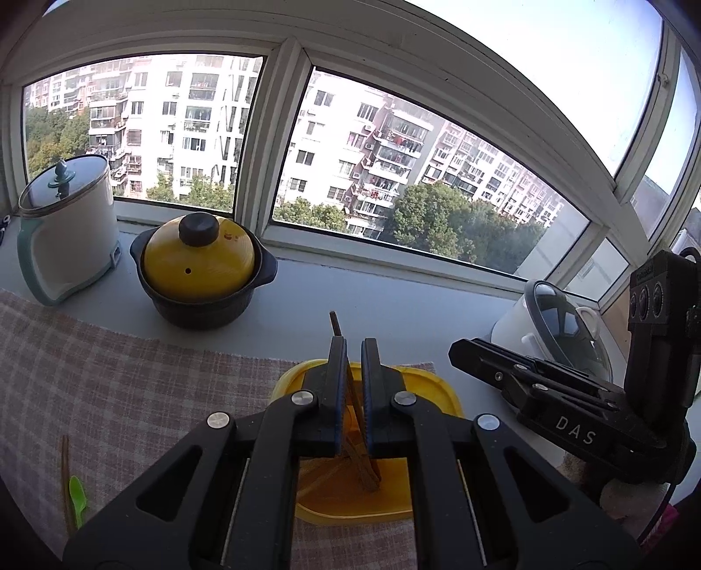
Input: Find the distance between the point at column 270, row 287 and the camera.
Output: roughly 40.0cm
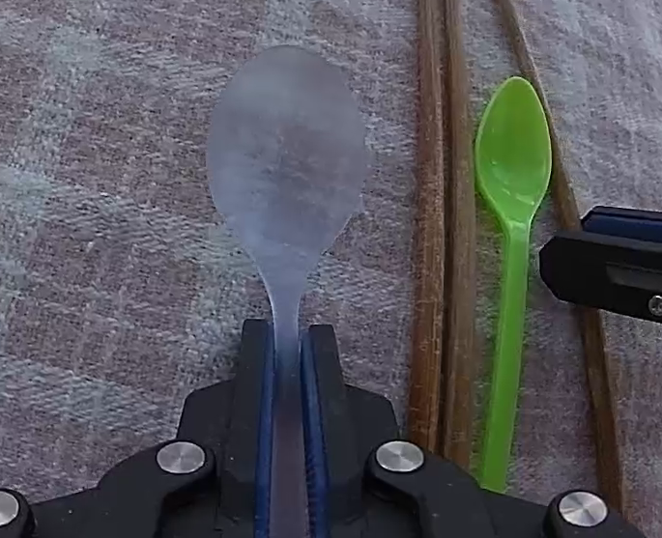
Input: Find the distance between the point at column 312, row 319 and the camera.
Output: roughly 13.4cm
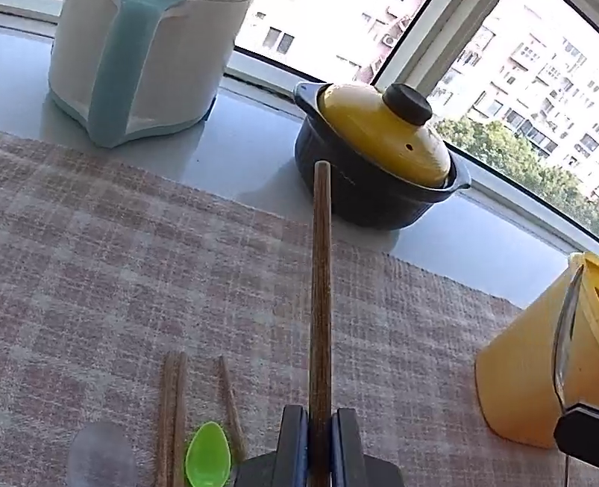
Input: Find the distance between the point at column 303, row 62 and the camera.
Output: roughly 56.7cm
